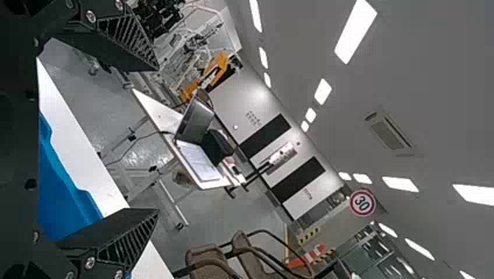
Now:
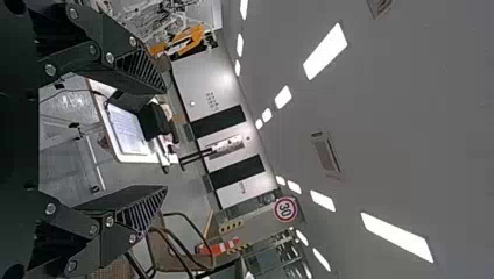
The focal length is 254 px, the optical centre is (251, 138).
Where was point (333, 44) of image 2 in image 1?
[361, 19]
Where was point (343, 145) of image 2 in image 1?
[405, 118]
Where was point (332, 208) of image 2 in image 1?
[414, 189]
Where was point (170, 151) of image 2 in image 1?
[236, 172]
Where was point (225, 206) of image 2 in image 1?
[296, 216]
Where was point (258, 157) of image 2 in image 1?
[314, 159]
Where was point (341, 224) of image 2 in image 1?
[432, 204]
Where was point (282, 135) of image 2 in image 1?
[333, 129]
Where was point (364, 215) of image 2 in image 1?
[457, 187]
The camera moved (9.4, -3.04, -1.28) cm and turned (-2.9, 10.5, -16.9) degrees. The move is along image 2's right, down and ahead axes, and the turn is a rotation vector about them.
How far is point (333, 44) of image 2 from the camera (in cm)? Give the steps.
Same point in image 1: (361, 19)
Lens distortion: small
Without the rotation = (361, 19) rotated by (2.9, -10.5, 16.9) degrees = (341, 41)
Shift in x = 341 - 333 = 8 px, too small to triangulate
Estimated depth ~ 287.2 cm
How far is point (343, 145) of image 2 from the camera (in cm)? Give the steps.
Same point in image 1: (405, 118)
Lens distortion: small
Without the rotation = (405, 118) rotated by (2.9, -10.5, 16.9) degrees = (349, 143)
Shift in x = 349 - 343 = 6 px, too small to triangulate
Estimated depth ~ 373.5 cm
